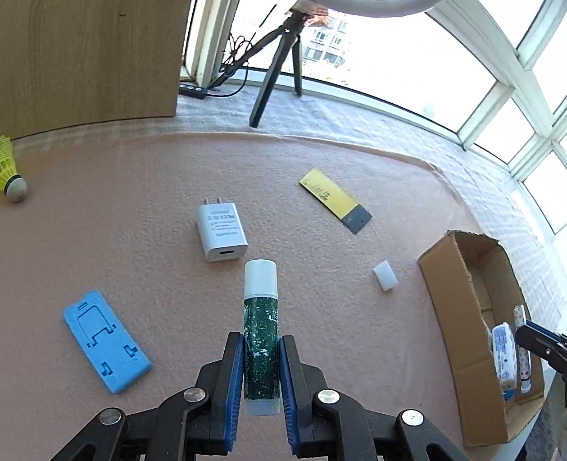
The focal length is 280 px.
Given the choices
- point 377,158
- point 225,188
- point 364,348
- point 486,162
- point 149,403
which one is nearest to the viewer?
point 149,403

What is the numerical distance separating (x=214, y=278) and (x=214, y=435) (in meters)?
0.191

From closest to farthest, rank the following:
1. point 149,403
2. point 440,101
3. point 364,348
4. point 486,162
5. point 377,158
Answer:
point 149,403
point 364,348
point 377,158
point 440,101
point 486,162

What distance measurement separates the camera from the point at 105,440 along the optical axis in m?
0.044

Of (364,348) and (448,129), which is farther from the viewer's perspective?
(448,129)

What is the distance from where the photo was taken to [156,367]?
17.6cm

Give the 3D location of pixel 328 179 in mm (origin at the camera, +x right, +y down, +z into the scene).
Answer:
(63, -73, 387)

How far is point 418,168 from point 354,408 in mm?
586

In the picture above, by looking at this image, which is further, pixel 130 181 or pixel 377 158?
pixel 377 158

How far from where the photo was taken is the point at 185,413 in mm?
60

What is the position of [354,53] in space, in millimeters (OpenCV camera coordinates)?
(180, -441, 570)

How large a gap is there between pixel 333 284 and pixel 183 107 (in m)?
0.355

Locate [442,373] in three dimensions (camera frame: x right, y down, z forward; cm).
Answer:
(19.7, 16.2, 26.1)

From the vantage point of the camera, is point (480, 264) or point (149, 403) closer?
point (149, 403)

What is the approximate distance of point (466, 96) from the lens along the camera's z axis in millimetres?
760

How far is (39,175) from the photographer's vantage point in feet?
0.773

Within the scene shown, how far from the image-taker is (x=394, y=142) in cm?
59.1

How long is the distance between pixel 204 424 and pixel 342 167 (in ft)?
1.348

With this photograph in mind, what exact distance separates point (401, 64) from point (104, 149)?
0.741 metres

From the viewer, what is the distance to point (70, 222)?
0.219 m

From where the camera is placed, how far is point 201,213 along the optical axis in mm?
251

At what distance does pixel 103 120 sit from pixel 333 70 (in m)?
0.524

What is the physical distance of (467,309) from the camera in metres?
0.263
